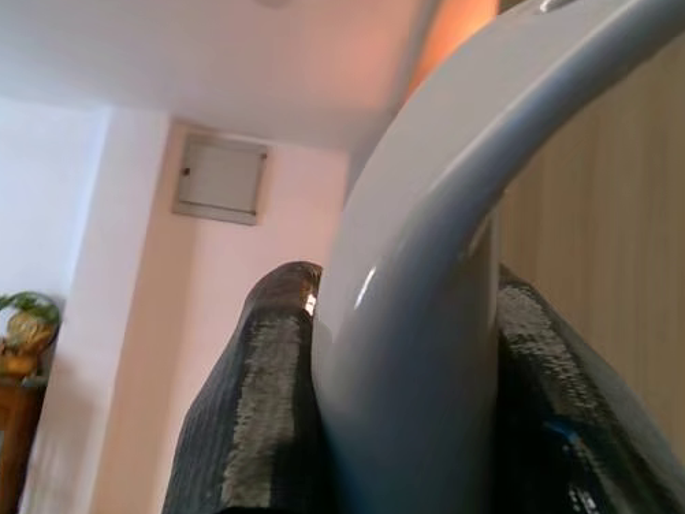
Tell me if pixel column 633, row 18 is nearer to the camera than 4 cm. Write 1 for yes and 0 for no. 0
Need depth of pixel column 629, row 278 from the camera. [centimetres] 86.8 cm
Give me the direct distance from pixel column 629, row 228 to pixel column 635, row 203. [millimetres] 44 mm
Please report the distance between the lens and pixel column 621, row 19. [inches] 3.3 in
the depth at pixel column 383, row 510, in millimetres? 59 mm
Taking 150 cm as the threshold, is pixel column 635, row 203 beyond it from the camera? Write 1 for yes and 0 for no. 0
